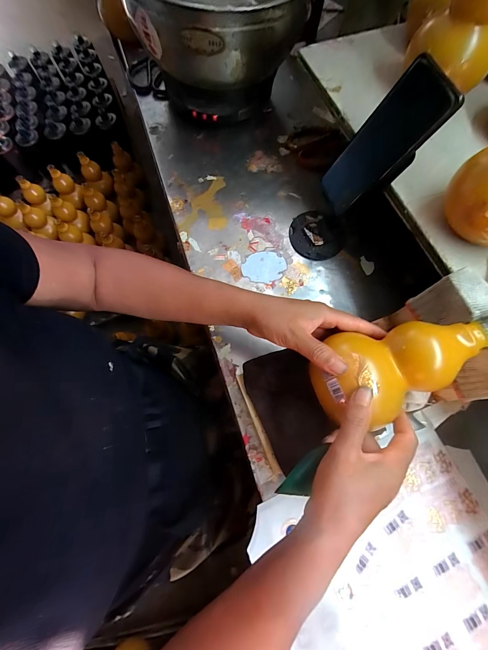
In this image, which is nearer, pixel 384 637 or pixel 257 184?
pixel 384 637

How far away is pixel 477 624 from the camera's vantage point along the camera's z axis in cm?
30.2

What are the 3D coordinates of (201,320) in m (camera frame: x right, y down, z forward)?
(-0.053, -0.006, 0.346)

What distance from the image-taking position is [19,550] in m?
0.163

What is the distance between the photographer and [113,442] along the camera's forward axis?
0.767 ft

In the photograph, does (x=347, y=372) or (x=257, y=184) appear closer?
(x=347, y=372)

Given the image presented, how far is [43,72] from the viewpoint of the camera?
1.050m

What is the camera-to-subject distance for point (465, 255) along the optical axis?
31.2cm

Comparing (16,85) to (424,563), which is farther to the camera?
(16,85)

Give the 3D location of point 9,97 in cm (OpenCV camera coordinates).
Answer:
(-86.5, -83.8, 102.4)

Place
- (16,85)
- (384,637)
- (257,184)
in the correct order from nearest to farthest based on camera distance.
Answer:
(384,637) < (257,184) < (16,85)

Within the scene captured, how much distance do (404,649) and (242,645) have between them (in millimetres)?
225

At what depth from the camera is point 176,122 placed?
541 millimetres

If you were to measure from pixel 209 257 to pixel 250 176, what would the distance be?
19.0 cm

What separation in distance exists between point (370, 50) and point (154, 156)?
38.1 centimetres

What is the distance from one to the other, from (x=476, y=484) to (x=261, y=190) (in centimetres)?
53.8

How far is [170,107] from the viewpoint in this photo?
551 mm

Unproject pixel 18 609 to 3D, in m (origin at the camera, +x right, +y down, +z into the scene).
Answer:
(-0.122, 0.154, 0.150)

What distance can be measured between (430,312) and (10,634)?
0.413 metres

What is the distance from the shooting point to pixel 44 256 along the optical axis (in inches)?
10.66

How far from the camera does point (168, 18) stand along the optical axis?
36.2 cm

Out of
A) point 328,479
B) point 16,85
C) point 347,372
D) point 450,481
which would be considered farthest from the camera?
point 16,85

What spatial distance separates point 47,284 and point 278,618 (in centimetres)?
34.2
